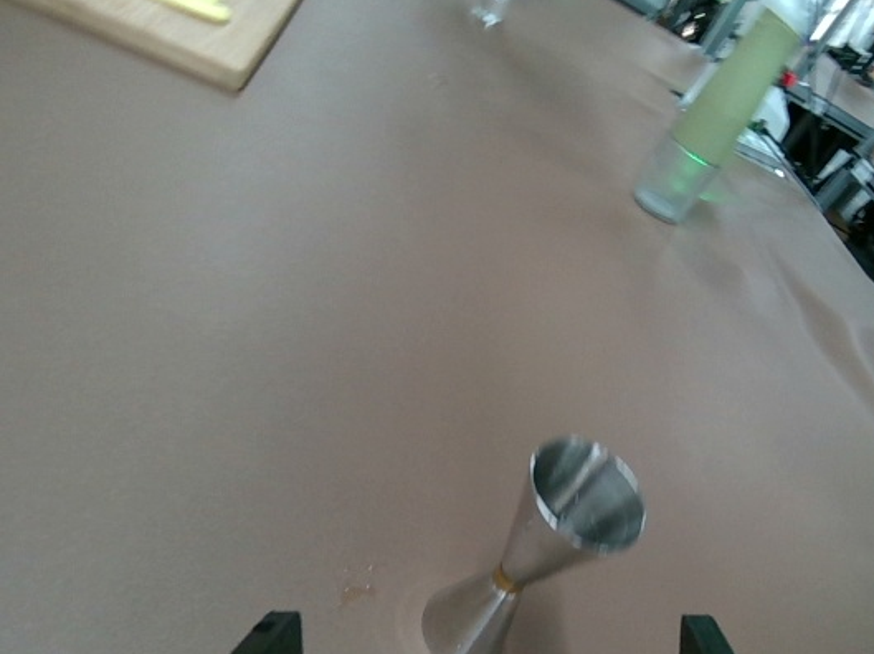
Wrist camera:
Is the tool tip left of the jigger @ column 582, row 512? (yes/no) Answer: yes
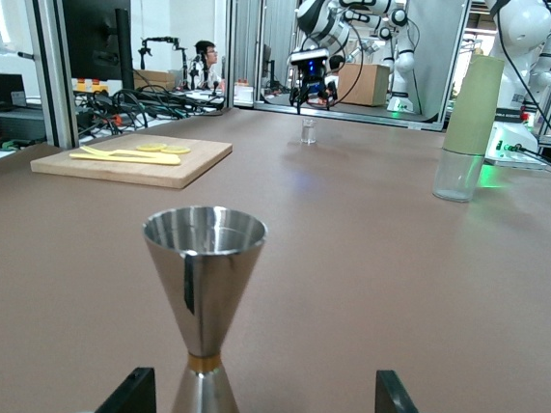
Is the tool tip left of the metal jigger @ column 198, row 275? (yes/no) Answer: no
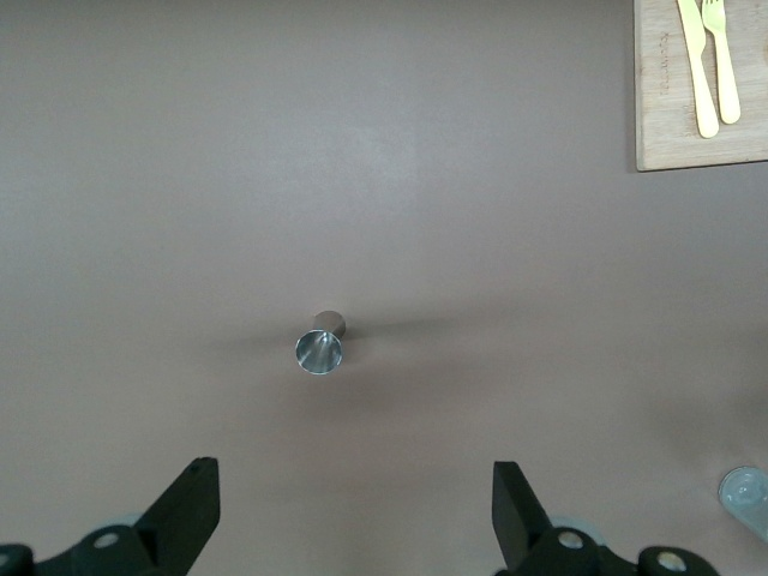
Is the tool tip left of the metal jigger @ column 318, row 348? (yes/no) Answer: no
